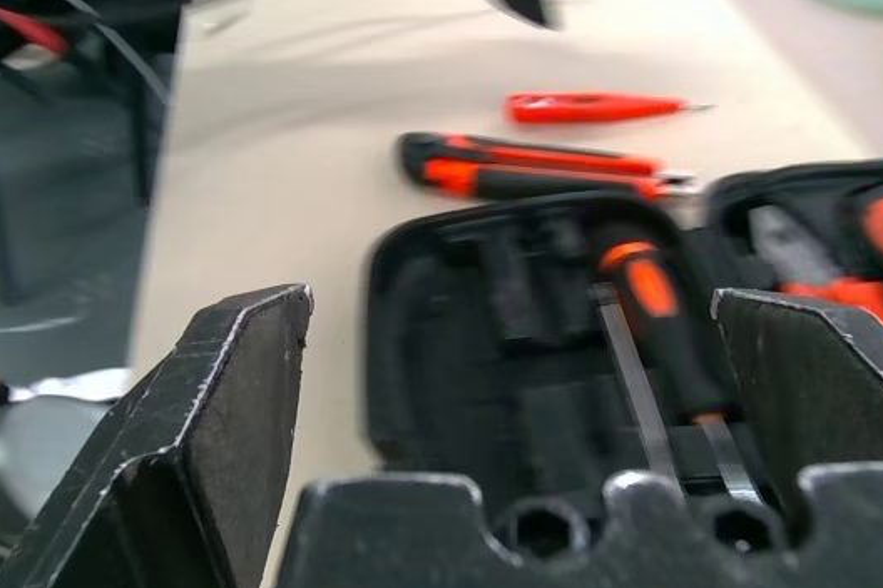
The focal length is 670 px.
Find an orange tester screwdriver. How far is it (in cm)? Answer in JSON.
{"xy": [529, 107], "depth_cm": 37.7}
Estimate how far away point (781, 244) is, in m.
0.29
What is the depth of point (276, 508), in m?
0.08
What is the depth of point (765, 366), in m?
0.09
